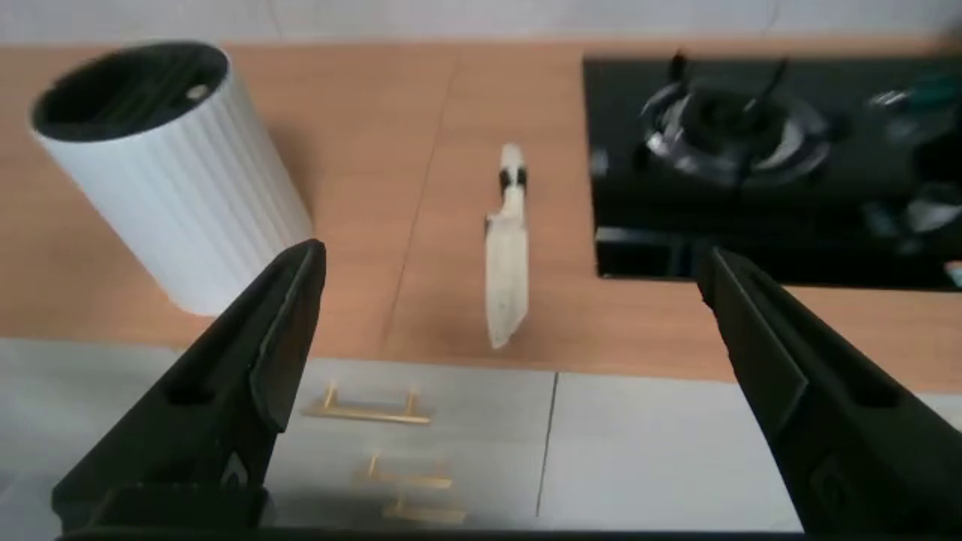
<question>Measure the width of the knife near 505,263 from the image. I need it in mm. Reply in plain English.</question>
<answer>Around 42 mm, I'd say.</answer>
<question>How far into the scene is the holder near 166,172, counting from the camera in mm? Reply in plain English.</question>
<answer>It's roughly 344 mm from the lens.</answer>
<question>Compute the norm of the vector from the knife near 505,263 to the holder near 166,172. I need it in mm. Reply in plain English.</question>
<answer>About 289 mm apart.</answer>
